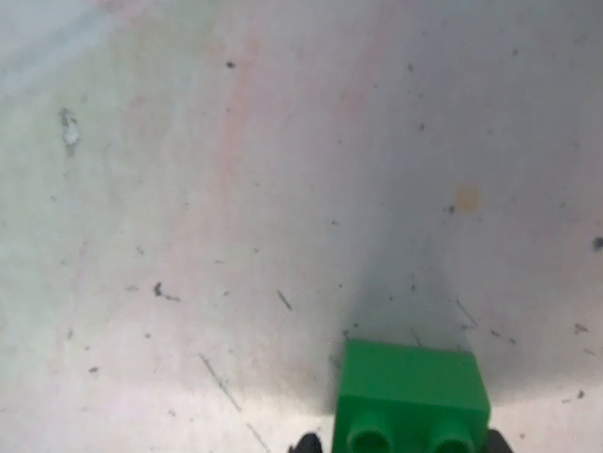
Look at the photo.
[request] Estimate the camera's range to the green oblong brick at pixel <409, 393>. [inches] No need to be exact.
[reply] Roughly 3 in.
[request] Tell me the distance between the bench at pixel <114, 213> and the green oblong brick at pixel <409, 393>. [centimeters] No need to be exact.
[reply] It comes to 8 cm.
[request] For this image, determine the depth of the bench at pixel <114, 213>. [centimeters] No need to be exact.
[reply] It's about 11 cm away.
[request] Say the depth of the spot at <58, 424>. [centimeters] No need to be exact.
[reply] I'd estimate 13 cm.
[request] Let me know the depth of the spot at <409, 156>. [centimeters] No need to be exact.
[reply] 9 cm from the camera.
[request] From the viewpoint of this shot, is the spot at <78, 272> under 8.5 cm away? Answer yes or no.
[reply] no
